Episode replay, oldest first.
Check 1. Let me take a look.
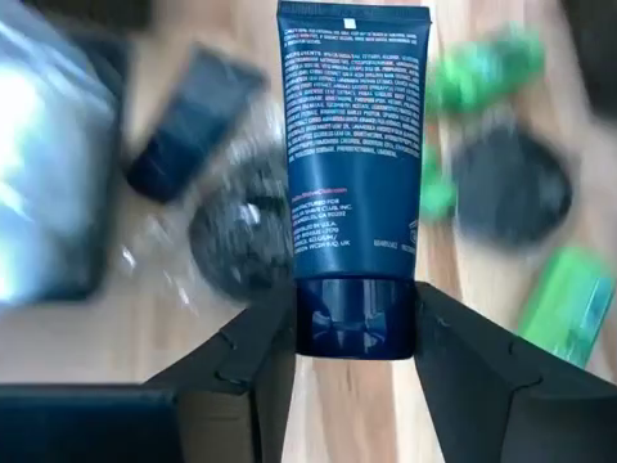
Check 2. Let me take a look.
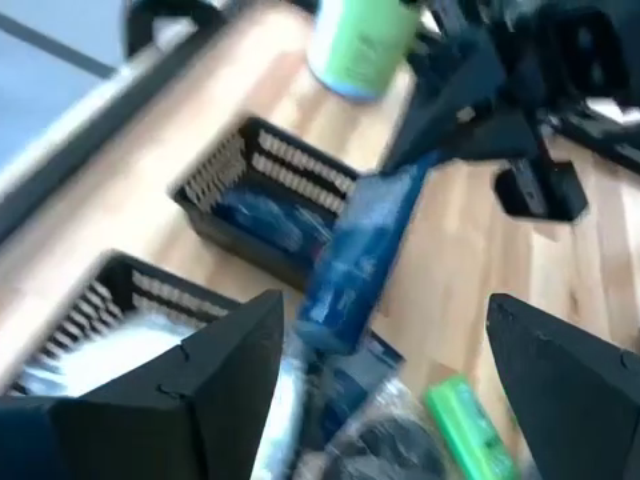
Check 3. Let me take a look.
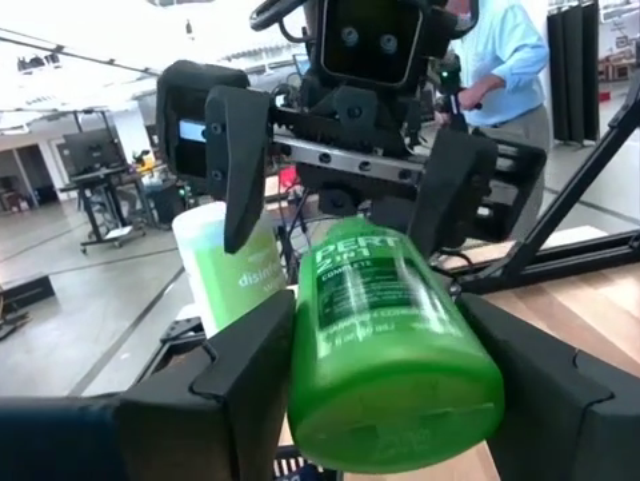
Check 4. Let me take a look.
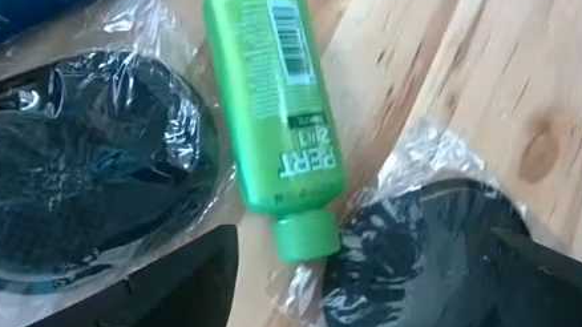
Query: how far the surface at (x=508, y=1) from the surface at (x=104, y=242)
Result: They're about 19.9 centimetres apart.
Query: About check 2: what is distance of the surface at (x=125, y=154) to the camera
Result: About 38.2 centimetres from the camera.
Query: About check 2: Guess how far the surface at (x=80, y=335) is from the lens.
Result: Depth: 26.0 centimetres.
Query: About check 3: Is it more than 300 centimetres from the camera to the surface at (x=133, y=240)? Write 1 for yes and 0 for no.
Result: 1
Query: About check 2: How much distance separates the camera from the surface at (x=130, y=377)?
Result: Around 6.6 centimetres.
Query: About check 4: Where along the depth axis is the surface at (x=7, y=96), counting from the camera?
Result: The surface at (x=7, y=96) sits about 15.0 centimetres away.
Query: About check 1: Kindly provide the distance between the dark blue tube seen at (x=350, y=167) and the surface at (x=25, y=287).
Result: My estimate is 10.6 centimetres.
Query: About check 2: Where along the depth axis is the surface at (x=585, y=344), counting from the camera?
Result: Looks like 7.2 centimetres.
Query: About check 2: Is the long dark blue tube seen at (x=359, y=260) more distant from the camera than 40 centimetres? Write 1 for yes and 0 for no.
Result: 0
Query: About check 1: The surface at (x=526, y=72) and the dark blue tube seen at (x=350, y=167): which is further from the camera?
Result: The surface at (x=526, y=72) is further away.
